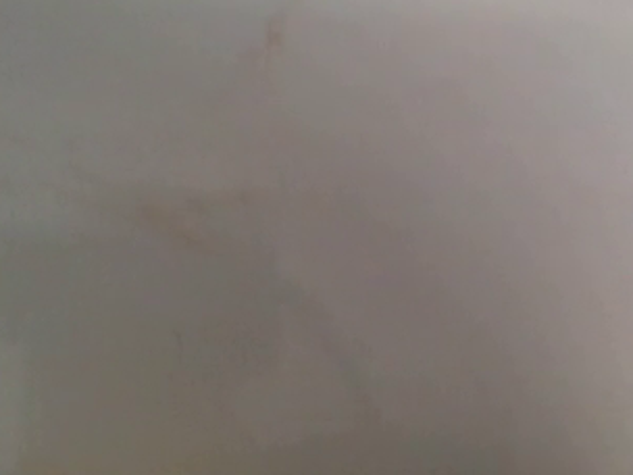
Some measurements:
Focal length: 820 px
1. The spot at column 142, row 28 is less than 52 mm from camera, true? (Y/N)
N
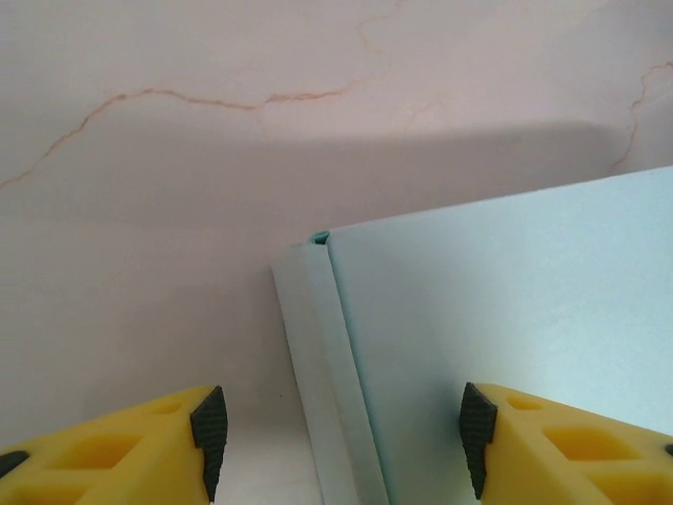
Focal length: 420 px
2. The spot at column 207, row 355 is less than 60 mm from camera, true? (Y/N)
N
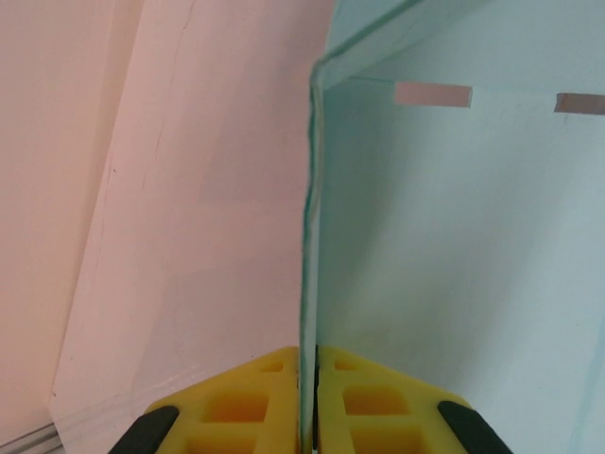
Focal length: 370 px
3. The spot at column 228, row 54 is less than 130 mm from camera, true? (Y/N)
N
